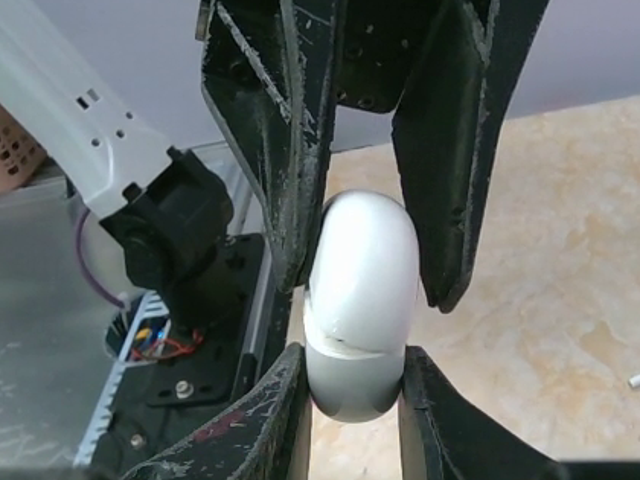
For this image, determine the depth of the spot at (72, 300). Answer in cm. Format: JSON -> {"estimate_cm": 62.0}
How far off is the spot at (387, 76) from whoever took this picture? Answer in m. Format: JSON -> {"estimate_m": 0.180}
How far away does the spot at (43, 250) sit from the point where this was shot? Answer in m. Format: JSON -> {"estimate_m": 0.711}
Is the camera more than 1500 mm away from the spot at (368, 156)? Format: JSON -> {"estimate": false}
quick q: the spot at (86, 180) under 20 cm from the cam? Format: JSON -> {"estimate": false}
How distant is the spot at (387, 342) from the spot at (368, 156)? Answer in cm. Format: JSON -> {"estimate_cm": 57.6}
